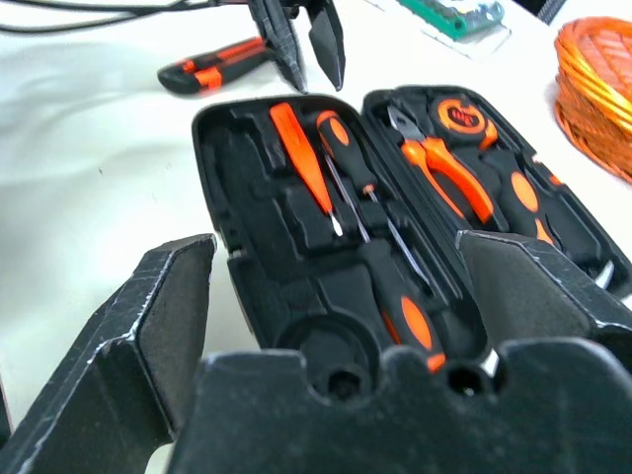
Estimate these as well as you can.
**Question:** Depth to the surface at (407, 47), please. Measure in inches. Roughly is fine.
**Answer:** 19 inches, roughly.

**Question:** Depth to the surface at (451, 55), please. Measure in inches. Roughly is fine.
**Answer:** 19 inches, roughly.

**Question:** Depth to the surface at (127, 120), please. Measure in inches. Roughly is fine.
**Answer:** 12 inches, roughly.

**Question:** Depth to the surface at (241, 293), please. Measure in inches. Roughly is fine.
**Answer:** 8 inches, roughly.

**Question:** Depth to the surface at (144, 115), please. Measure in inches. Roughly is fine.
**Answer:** 12 inches, roughly.

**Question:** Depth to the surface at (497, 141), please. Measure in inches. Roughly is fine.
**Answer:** 14 inches, roughly.

